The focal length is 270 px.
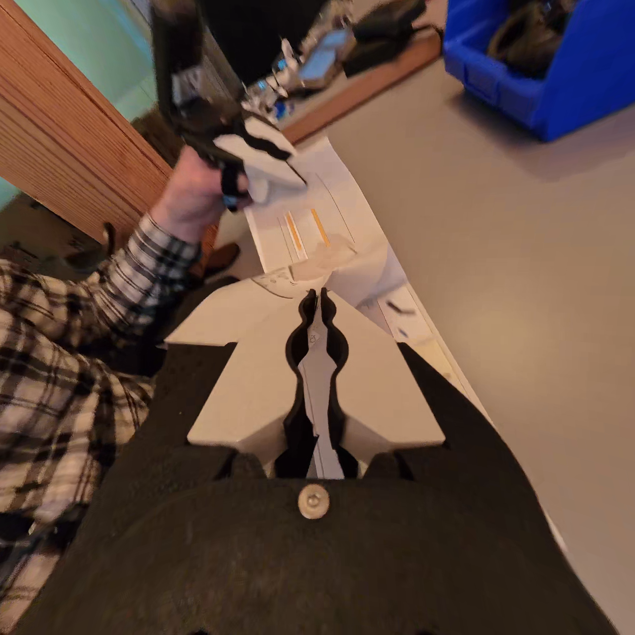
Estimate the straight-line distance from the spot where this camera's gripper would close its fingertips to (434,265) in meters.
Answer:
0.145

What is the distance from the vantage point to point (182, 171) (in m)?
0.316

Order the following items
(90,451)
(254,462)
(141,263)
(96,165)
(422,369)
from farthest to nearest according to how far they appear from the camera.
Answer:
1. (96,165)
2. (141,263)
3. (90,451)
4. (422,369)
5. (254,462)

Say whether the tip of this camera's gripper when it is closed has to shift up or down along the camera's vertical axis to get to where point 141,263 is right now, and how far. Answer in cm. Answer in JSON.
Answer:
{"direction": "up", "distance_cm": 6.4}

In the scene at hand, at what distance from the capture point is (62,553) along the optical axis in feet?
0.750

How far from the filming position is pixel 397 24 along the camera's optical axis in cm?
38.8

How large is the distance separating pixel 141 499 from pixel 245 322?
126 millimetres

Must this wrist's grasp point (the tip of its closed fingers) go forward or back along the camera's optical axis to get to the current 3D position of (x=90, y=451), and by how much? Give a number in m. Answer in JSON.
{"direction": "forward", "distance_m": 0.112}

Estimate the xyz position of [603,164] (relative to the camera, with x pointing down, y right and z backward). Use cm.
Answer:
(-12.6, 23.5, -21.9)

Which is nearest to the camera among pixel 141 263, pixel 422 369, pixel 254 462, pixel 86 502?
pixel 254 462

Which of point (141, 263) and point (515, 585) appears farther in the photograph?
point (141, 263)

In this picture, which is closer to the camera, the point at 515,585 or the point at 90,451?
the point at 515,585

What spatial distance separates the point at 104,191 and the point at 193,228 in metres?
0.279

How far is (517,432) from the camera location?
16.0 centimetres

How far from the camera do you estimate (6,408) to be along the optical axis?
0.236 meters

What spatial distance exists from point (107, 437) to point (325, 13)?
0.942 m

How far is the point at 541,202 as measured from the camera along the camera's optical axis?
0.228 metres

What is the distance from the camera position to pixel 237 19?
2.450 ft

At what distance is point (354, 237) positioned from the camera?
26.7cm

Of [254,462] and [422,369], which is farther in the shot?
[422,369]

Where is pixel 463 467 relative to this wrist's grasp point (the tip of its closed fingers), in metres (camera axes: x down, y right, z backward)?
(0.048, 0.032, 0.093)

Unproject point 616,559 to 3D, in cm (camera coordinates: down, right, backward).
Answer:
(11.1, 13.7, -12.2)

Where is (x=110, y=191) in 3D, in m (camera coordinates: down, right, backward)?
(-0.235, -0.388, -0.498)

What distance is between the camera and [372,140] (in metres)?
0.405

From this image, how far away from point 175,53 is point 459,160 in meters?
0.301

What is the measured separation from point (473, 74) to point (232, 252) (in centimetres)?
37.1

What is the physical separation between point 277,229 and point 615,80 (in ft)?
1.028
